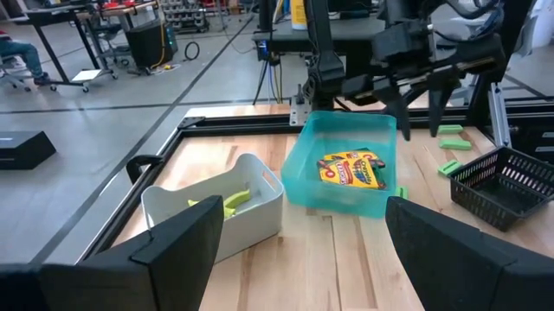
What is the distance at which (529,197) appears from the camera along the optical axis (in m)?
0.463

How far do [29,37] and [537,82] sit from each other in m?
6.266

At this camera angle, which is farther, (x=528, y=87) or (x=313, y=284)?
(x=528, y=87)

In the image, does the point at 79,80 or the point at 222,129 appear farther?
the point at 79,80

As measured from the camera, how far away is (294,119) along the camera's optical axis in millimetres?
717

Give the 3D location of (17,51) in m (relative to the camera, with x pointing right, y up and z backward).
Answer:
(-3.166, 1.291, -3.359)

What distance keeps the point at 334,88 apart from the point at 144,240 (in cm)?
60.5

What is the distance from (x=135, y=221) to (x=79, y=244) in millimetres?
1358

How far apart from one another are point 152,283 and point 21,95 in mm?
4800

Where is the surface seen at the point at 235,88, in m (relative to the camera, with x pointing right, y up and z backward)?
(-0.508, 0.793, -3.196)

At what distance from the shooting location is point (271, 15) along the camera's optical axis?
0.995m

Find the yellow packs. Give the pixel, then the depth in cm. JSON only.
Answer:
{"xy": [351, 168], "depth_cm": 51.6}

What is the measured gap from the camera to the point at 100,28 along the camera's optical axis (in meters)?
3.625

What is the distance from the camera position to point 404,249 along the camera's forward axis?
0.093 meters

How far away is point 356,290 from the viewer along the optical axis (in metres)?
0.354

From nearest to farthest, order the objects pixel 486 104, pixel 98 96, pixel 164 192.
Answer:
pixel 164 192, pixel 486 104, pixel 98 96

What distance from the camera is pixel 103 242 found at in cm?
44.2

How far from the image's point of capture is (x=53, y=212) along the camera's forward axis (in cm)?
173.5
